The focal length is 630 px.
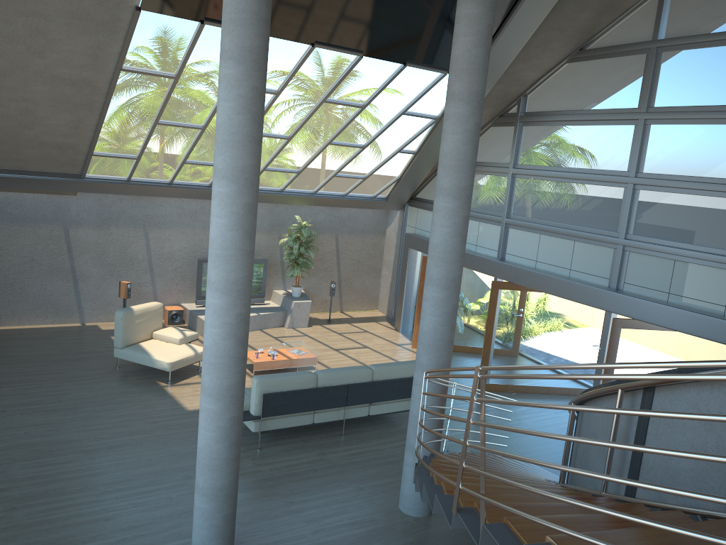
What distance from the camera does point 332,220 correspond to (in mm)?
15273

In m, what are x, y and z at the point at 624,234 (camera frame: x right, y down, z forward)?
(3.76, -0.55, 9.04)

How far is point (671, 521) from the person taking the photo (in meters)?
3.04

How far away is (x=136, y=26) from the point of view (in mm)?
7616

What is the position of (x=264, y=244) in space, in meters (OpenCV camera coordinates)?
(-2.26, -0.65, 14.48)

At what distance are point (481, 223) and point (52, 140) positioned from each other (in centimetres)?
753

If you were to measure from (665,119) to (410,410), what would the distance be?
5.35 meters

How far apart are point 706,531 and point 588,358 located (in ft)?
29.2

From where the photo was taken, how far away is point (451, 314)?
6.49 metres

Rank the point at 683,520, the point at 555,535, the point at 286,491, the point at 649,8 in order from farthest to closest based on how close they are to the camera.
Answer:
the point at 649,8
the point at 286,491
the point at 683,520
the point at 555,535

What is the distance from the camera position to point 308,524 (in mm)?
6500

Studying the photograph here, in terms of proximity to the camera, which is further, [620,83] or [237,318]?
[620,83]

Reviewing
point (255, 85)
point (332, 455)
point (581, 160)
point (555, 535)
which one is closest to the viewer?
point (555, 535)

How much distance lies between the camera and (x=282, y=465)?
303 inches

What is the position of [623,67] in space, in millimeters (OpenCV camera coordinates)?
(3771, -2971, 9100)

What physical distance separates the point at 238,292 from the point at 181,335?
5.89 meters

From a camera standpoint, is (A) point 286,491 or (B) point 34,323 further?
(B) point 34,323

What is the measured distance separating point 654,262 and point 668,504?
5979mm

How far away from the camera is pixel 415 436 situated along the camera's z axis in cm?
672

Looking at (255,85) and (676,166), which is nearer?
(255,85)

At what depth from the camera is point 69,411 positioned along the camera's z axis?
8.59 m

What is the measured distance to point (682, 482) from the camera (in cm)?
345

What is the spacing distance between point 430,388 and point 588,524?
3.67 metres
